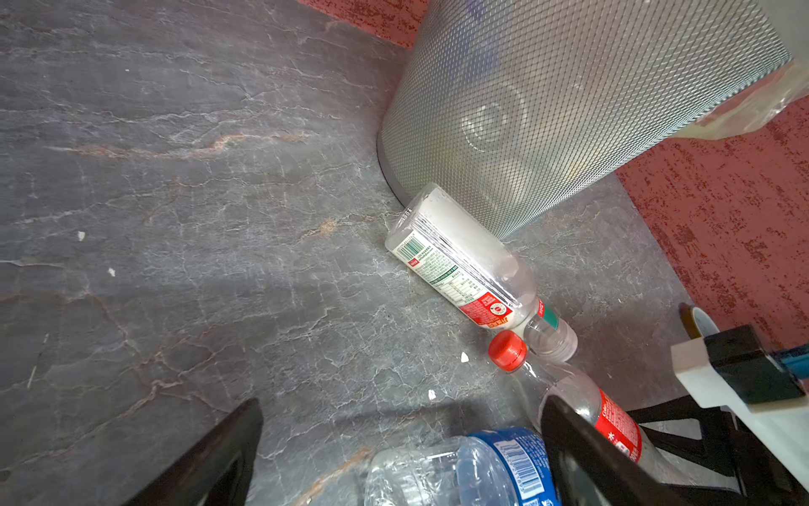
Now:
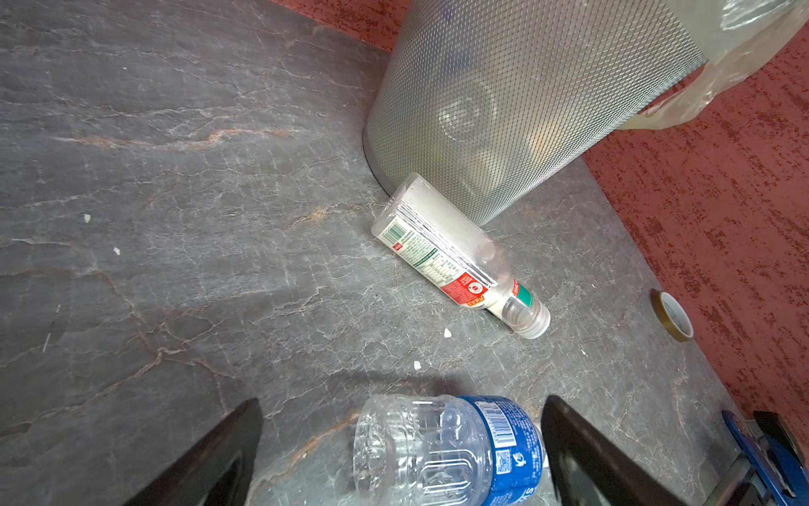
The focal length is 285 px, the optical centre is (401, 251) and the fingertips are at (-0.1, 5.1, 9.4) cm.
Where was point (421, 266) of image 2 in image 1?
[439, 283]
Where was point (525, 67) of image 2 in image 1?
[567, 74]
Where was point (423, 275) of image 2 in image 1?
[439, 293]
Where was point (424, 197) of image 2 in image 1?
[444, 209]
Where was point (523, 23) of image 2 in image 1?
[569, 24]
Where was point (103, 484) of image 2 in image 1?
out of view
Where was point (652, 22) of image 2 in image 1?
[732, 22]
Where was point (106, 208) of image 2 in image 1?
[102, 224]
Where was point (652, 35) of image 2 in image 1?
[729, 37]
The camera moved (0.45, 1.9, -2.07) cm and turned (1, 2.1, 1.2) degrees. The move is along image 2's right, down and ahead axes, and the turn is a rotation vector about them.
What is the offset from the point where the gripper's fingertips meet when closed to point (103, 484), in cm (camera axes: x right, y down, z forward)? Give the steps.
Match in image 1: out of view, so can't triangulate
Depth by eye ≈ 14.2 cm
Right of the camera ≈ -14.9 cm
Down from the camera ≈ 10.9 cm
Offset = (right, down, depth) − fingertips = (-14.9, 10.9, 14.2) − (-0.1, 5.1, 9.4) = (-14.8, 5.8, 4.8) cm
Between the fingers? no
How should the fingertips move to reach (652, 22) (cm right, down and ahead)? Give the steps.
Match in image 1: (732, 22)
Lens distortion: small
Corrected for the turn = (732, 22) rotated by (-1, -2.1, -1.2) degrees = (700, 33)
Shift in x = 700 − 652 = 48 px
Pixels from centre = 700 − 401 = 299 px
Depth = (focal length × move right − pixels from centre × move ahead) ÷ shift = (285 × 0.45 − 299 × (-2.07)) ÷ 48 = (128.25 − (-618.93)) ÷ 48 = 747.18 ÷ 48 = 15.6 cm
Right of the camera ≈ 13.8 cm
Down from the camera ≈ -11.7 cm
Offset = (right, down, depth) − fingertips = (13.8, -11.7, 15.6) − (-0.1, 5.1, 9.4) = (13.9, -16.8, 6.2) cm
Between the fingers? no
